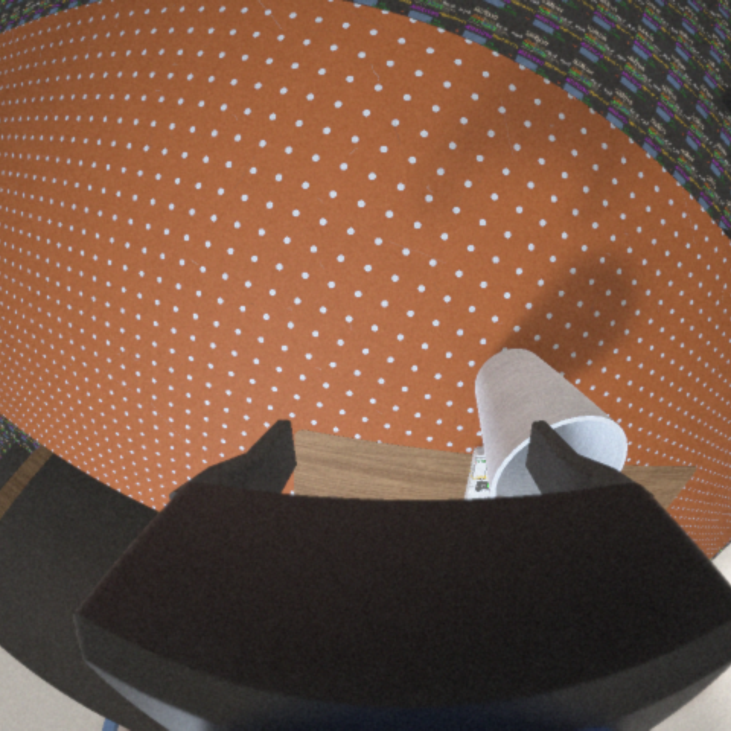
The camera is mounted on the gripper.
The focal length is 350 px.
Along the gripper's axis, how far is the cup ahead of the jaws?
=> 2.6 inches
In the gripper frame, how far must I translate up or down so I'm aligned with the spot at (311, 198)?
=> up by 4.7 inches
How much should the claw move across and up or down to aim at the spot at (637, 314)?
=> right by 8.0 inches, up by 1.6 inches
Work out how far left or right the cup is from the claw.
=> right by 2.7 inches
Ignoring left-right and up-down, how far ahead of the fingers along the approach axis is the spot at (637, 314)?
=> 5.7 inches
